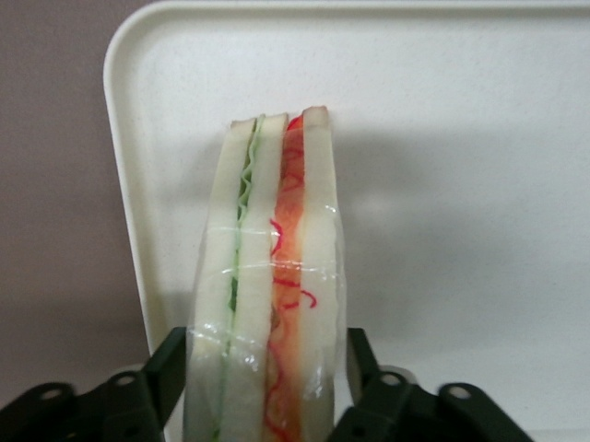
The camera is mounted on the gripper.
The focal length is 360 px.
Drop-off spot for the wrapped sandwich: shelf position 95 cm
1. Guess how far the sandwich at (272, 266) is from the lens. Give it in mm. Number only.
117
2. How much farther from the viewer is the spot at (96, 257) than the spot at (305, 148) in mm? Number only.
47
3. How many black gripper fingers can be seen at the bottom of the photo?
There are two black gripper fingers.
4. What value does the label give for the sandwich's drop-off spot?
95 cm
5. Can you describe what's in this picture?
A black gripper is positioned around a sandwich in clear wrapping, with green and orange-red fillings, over a white tray on a brownish-grey surface.
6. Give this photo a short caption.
Wrapped sandwich between gripper fingers
